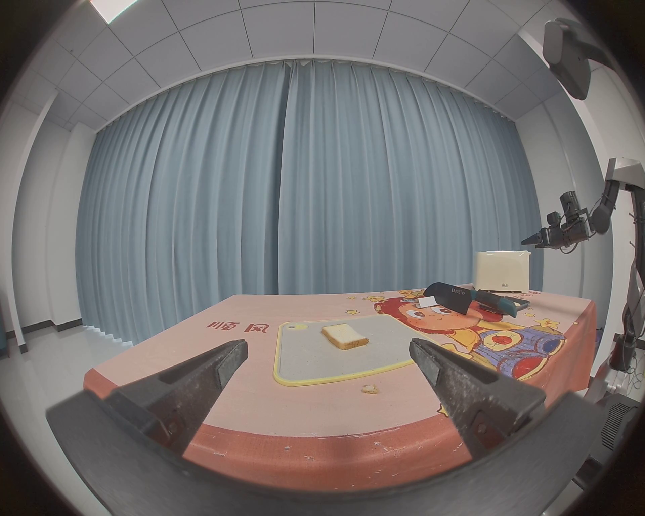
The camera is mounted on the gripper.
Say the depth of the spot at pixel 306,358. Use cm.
23.7
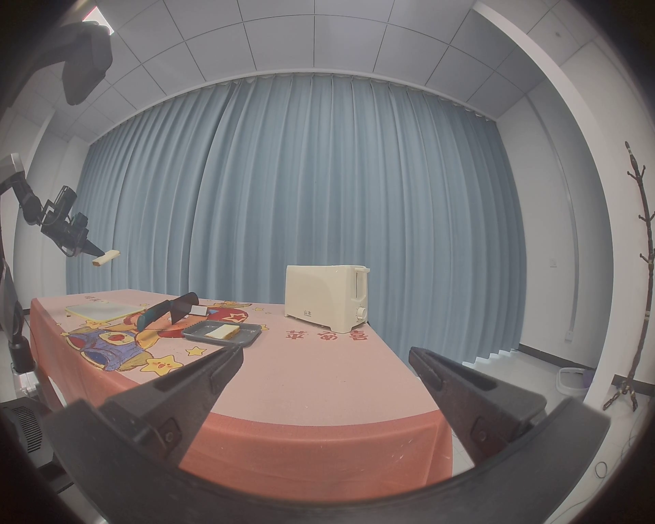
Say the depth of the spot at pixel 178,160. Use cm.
118.5
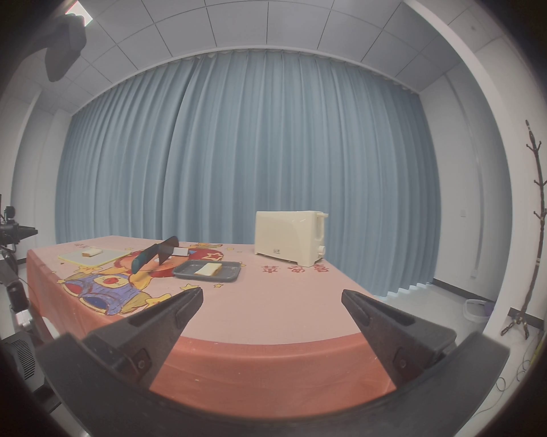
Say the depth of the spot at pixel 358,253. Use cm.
128.1
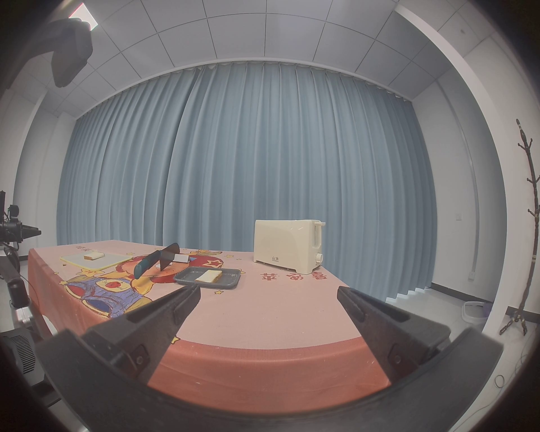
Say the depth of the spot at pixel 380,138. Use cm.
129.4
